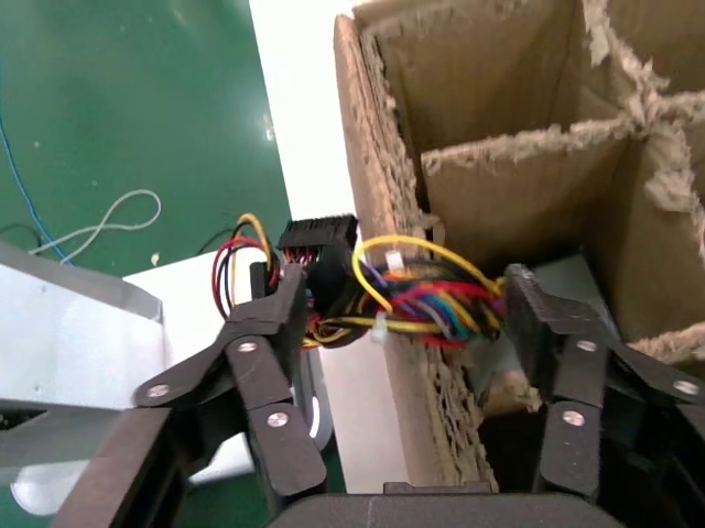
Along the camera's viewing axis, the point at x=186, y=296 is 89.7cm out.
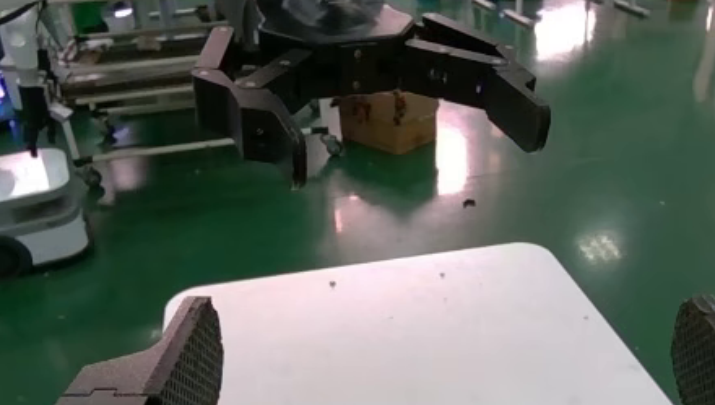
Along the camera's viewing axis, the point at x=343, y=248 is 239.5cm out.
